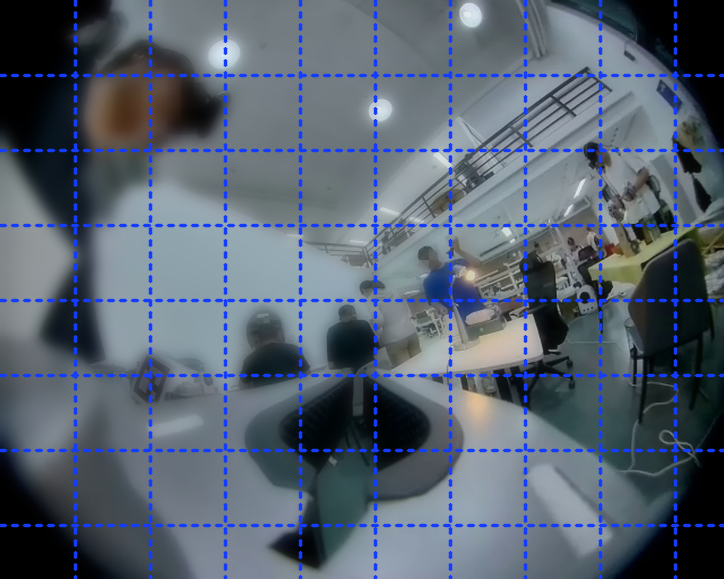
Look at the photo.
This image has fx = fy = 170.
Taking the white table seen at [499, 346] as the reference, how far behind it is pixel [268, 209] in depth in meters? The depth of pixel [268, 209] minus the depth of the white table seen at [499, 346] comes out to 5.02 m.
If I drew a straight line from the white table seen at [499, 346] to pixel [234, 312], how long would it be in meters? The real-world distance between the white table seen at [499, 346] and pixel [234, 312] is approximately 2.28 m.
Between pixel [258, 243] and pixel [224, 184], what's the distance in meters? distance from pixel [258, 243] to pixel [224, 184] is roughly 4.25 m
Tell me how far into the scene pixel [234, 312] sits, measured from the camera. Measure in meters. The camera sees pixel [234, 312] at a depth of 1.67 m.
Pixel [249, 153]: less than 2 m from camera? no
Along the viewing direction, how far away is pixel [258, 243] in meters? The picture puts pixel [258, 243] at a depth of 2.15 m.
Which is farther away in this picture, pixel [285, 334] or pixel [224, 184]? Comparing pixel [285, 334] with pixel [224, 184], the object at greater depth is pixel [224, 184].
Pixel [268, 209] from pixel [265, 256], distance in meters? The 3D distance between pixel [268, 209] and pixel [265, 256] comes to 4.69 m.
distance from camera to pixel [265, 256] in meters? Pixel [265, 256] has a depth from the camera of 2.16 m.
